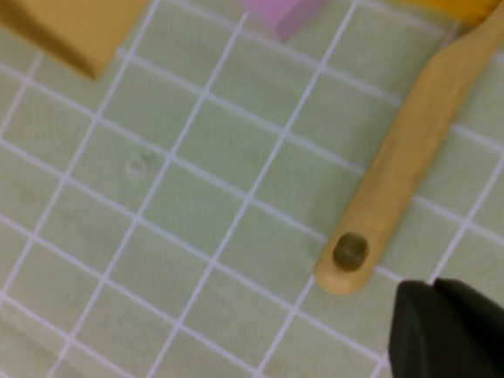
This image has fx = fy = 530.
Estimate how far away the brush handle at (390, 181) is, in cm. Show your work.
Actual span ≈ 14.7 cm
Endpoints: (329, 291), (477, 27)
Apparent span = √((477 - 329)² + (291 - 27)²) = 303 px
Depth = focal length × actual span / apparent span = 530 × 14.7 / 303 = 25.7 cm
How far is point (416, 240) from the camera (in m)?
0.26
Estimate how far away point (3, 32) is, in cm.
30.6
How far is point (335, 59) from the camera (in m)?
0.27
